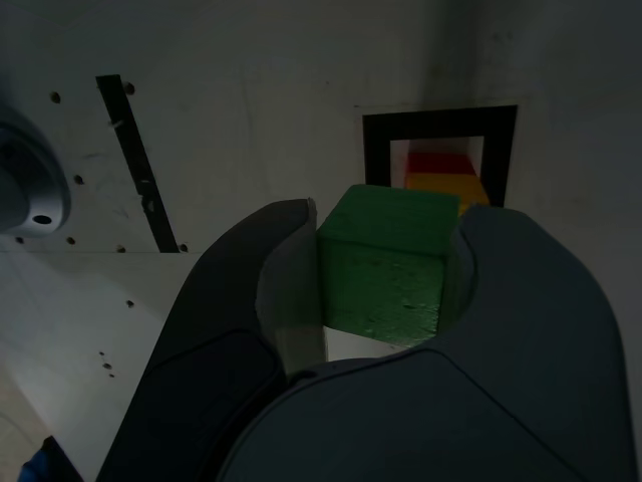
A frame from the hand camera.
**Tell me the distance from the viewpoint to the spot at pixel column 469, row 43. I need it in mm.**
233 mm

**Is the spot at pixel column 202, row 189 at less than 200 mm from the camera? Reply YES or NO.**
NO

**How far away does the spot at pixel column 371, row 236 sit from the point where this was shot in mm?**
110 mm

